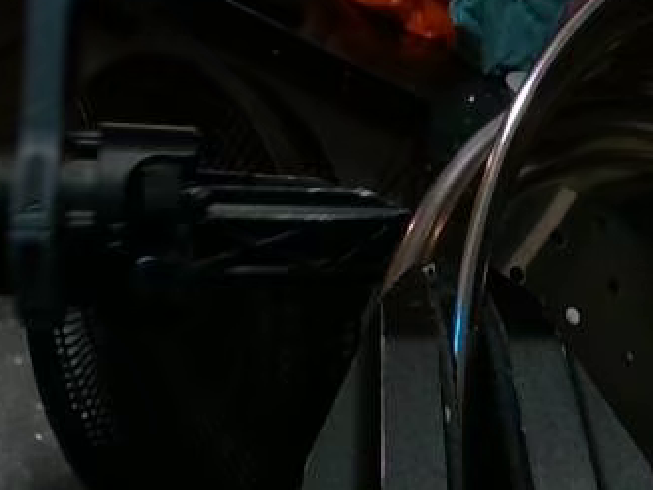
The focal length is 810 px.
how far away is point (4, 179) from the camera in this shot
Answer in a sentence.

It's 22.4 centimeters away.

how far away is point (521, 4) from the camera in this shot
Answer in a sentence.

It's 81.6 centimeters away.

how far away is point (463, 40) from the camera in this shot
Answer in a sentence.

It's 84.0 centimeters away.

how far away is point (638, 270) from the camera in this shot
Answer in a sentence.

It's 17.7 centimeters away.

